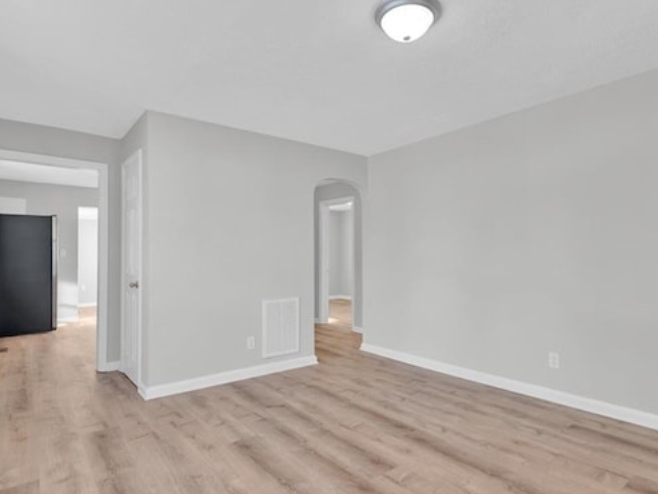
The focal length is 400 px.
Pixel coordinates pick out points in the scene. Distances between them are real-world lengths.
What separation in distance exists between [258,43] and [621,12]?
204 centimetres

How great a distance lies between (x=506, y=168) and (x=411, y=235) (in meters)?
1.29

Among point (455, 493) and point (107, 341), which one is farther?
point (107, 341)

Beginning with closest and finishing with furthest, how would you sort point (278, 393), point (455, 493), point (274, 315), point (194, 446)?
1. point (455, 493)
2. point (194, 446)
3. point (278, 393)
4. point (274, 315)

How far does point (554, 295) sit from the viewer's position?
332 cm

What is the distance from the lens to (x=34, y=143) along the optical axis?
4006mm

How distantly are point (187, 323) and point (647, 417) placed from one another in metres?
3.72

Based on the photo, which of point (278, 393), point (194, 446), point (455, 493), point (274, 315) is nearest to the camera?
point (455, 493)

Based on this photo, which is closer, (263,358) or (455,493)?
(455,493)

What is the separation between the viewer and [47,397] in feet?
11.6

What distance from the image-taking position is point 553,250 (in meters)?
3.33

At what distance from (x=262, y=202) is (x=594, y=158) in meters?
3.02

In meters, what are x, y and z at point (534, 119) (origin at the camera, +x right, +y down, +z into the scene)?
(1.81, -1.12, 3.47)

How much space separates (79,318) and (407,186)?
687 cm

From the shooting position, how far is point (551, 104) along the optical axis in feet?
11.0

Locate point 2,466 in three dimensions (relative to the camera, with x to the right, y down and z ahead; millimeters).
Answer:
(-1890, 1271, 2376)

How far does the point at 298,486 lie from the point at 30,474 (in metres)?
1.51

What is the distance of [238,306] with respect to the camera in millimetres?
4052

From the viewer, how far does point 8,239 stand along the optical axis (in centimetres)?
613

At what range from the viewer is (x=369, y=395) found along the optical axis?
350 cm

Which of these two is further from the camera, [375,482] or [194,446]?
[194,446]

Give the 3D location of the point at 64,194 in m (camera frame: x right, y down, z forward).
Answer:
(-4.99, -1.00, 7.74)

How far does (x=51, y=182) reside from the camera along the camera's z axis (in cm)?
744
